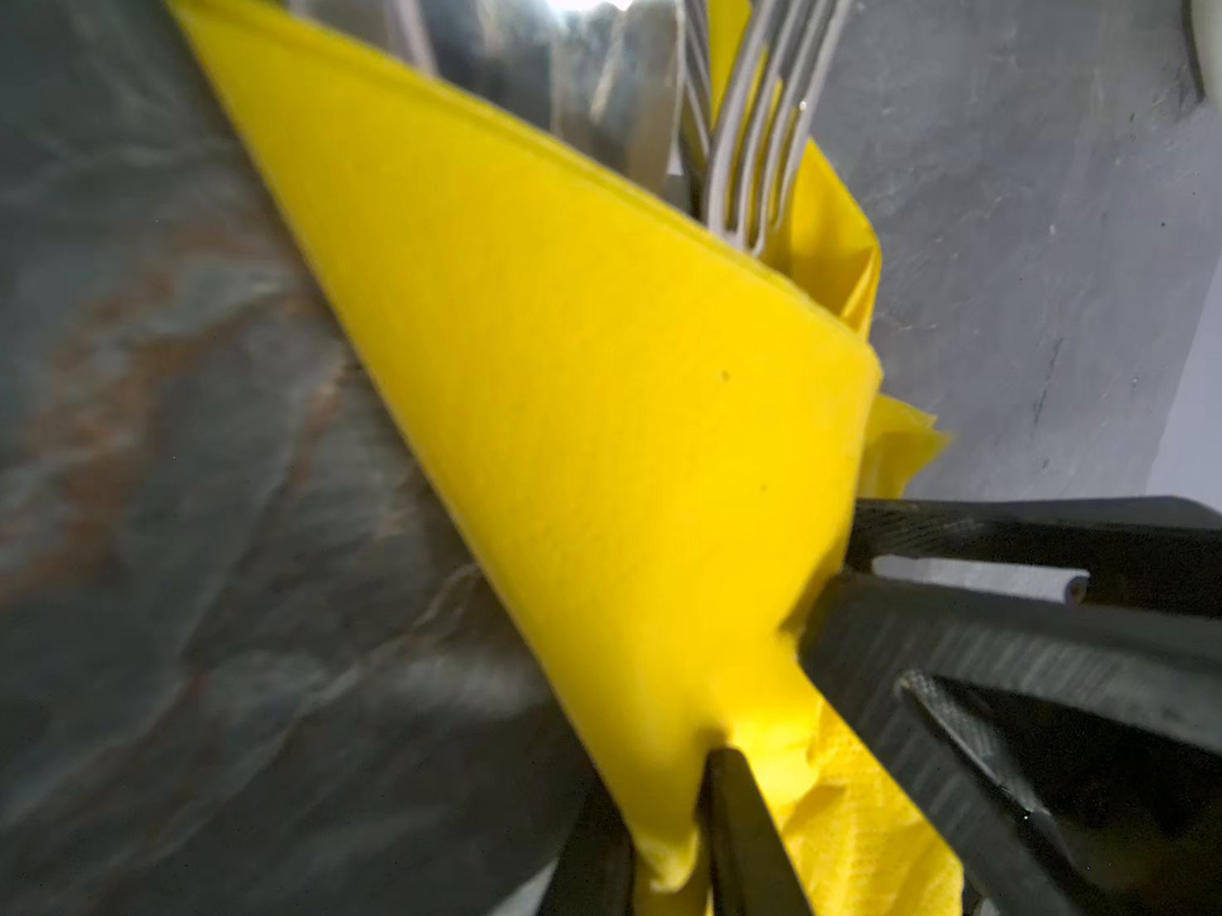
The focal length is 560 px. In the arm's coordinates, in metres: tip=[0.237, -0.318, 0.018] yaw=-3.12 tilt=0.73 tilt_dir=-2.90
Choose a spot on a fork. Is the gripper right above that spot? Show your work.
Fork: at (751, 109)
Spot straight below the gripper: (627, 765)
Error right in the image ≈ 0.018 m
Error up in the image ≈ 0.097 m
Image right, in the arm's axes = (cos(yaw), sin(yaw)) = (cos(-3.12), sin(-3.12)) = (-1.000, -0.022)
Image up, in the arm's axes = (-sin(yaw), cos(yaw)) = (0.022, -1.000)
Move = error right × image right + error up × image up = 0.018 × (-1.000, -0.022) + 0.097 × (0.022, -1.000) = (-0.016, -0.097) m
New position = tip + move = (0.237, -0.318) + (-0.016, -0.097) = (0.221, -0.415) m
Length of the move = √((-0.016)² + (-0.097)²) = 0.098 m
Lined up (within 0.02 m)? 0.098 ≥ 0.02, so no
